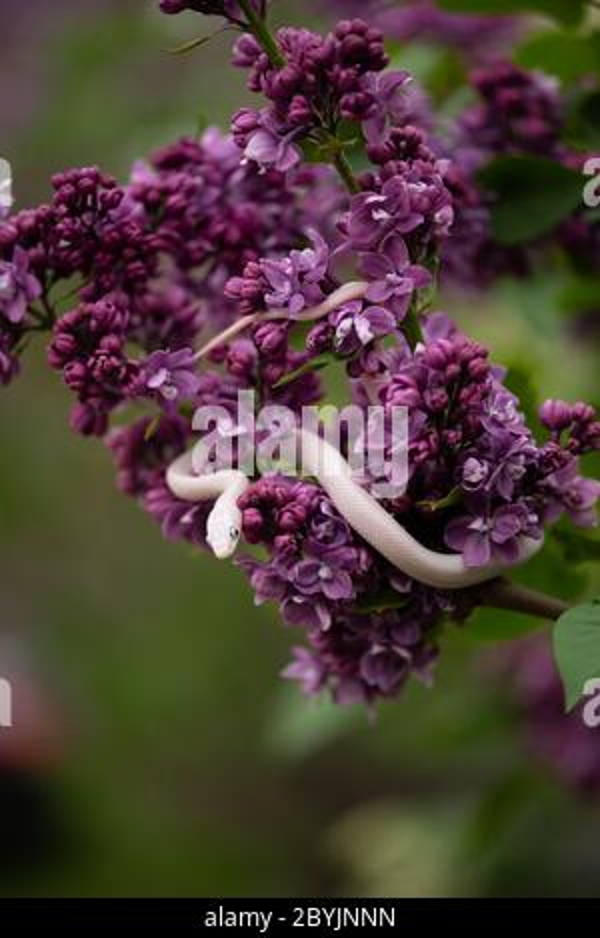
the flower stem at (521, 601)_width - 7 millimetres.
